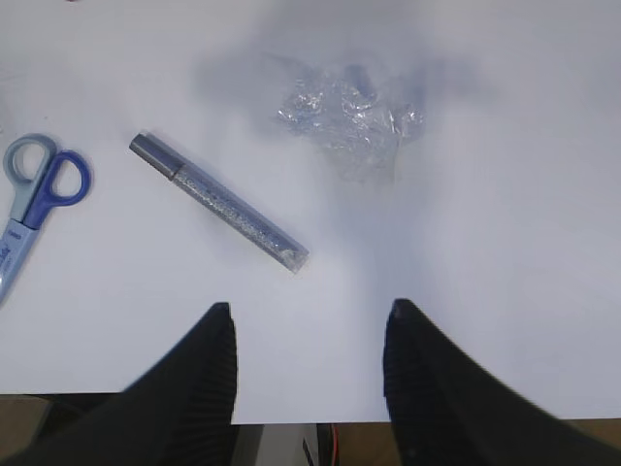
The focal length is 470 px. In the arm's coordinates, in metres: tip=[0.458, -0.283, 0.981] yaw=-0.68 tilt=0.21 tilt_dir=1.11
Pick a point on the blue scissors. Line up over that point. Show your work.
Blue scissors: pixel (35, 196)
Where the gripper would land: (315, 190)
Offset right in the picture ≈ -0.178 m
Offset up in the picture ≈ -0.005 m
Picture right, in the arm's axes = (cos(yaw), sin(yaw)) = (cos(-0.68), sin(-0.68)) = (0.778, -0.629)
Picture up, in the arm's axes = (-sin(yaw), cos(yaw)) = (0.629, 0.778)
Move = offset right · picture right + offset up · picture up = -0.178 · (0.778, -0.629) + (-0.005) · (0.629, 0.778) = (-0.142, 0.108) m
Target = tip + move = (0.458, -0.283) + (-0.142, 0.108) = (0.316, -0.175) m
Length of the move = √((-0.142)² + 0.108²) = 0.178 m
Lined up to begin with (within 0.02 m)? 0.178 ≥ 0.02, so no
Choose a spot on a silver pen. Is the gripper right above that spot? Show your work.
Silver pen: pixel (190, 179)
Where the gripper would land: (315, 190)
Offset right in the picture ≈ -0.077 m
Offset up in the picture ≈ 0.008 m
Picture right, in the arm's axes = (cos(yaw), sin(yaw)) = (cos(-0.68), sin(-0.68)) = (0.778, -0.629)
Picture up, in the arm's axes = (-sin(yaw), cos(yaw)) = (0.629, 0.778)
Move = offset right · picture right + offset up · picture up = -0.077 · (0.778, -0.629) + 0.008 · (0.629, 0.778) = (-0.055, 0.055) m
Target = tip + move = (0.458, -0.283) + (-0.055, 0.055) = (0.403, -0.228) m
Length of the move = √((-0.055)² + 0.055²) = 0.078 m
Lined up (within 0.02 m)? 0.078 ≥ 0.02, so no
